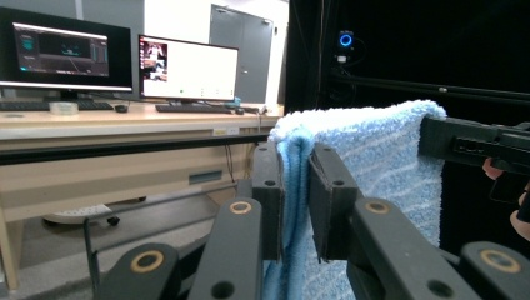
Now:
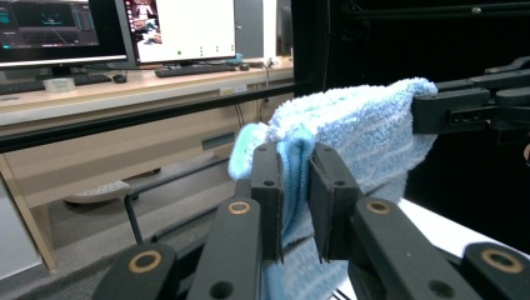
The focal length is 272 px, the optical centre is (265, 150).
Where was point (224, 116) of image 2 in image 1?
[214, 155]
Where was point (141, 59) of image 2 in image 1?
[145, 93]
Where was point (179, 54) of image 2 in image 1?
[181, 92]
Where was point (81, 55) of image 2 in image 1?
[90, 83]
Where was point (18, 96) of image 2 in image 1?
[22, 114]
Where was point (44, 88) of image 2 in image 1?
[49, 109]
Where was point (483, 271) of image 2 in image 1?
on the gripper
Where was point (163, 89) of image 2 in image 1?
[160, 123]
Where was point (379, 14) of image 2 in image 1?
[364, 81]
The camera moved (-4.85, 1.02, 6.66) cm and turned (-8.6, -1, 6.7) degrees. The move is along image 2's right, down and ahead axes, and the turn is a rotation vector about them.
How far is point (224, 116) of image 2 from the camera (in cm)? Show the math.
Same point in image 1: (214, 155)
Lens distortion: small
Without the rotation = (214, 155) rotated by (8.6, 1, -6.7) degrees = (217, 120)
Disparity in x = 217 − 224 = -7 px, too small to triangulate
Depth ≈ 152.9 cm
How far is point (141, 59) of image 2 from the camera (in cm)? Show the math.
Same point in image 1: (145, 93)
Lens distortion: small
Without the rotation = (145, 93) rotated by (8.6, 1, -6.7) degrees = (138, 64)
Disparity in y = 64 − 59 = 5 px, too small to triangulate
Depth ≈ 147.9 cm
